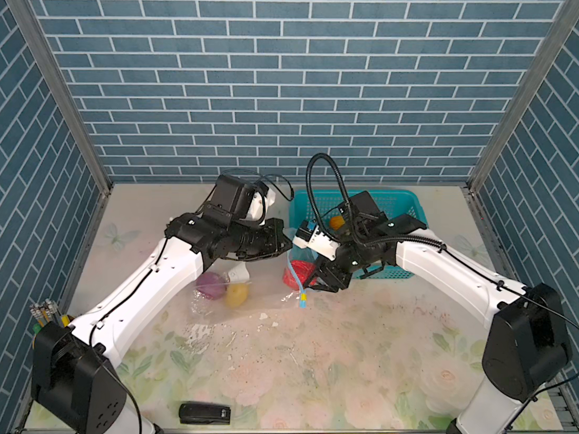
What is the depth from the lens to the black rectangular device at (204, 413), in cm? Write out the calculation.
Actual span ≈ 10.3 cm
Edge pixels: (178, 413), (229, 413)
Span in pixels = 229 - 178 = 51 px
Focal length ≈ 390 px
Depth = focal length × actual span / span in pixels = 390 × 10.3 / 51 = 78.8 cm
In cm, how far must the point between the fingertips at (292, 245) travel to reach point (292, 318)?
25.1
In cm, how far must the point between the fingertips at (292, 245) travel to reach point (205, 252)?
27.0
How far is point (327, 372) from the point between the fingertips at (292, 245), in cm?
31.0
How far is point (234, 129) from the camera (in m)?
1.11
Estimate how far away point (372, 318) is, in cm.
95.3
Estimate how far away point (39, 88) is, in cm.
93.5
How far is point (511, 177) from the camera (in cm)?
109.2
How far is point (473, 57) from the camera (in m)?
0.95
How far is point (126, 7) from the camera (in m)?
0.86
